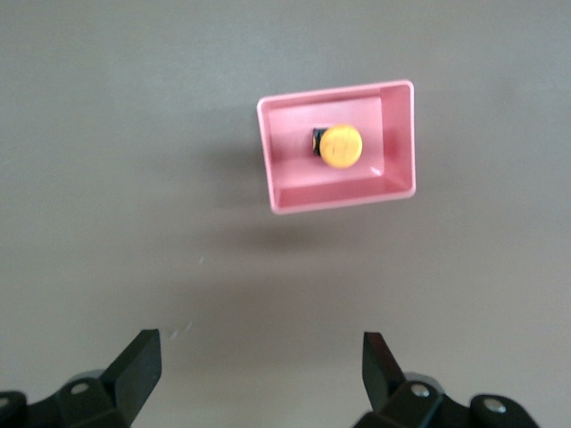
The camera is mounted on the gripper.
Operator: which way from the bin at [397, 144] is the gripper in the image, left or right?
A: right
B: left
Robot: B
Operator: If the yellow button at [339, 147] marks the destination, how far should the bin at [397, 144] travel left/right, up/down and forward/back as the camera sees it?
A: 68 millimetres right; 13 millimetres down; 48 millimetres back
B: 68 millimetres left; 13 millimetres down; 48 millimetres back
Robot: B
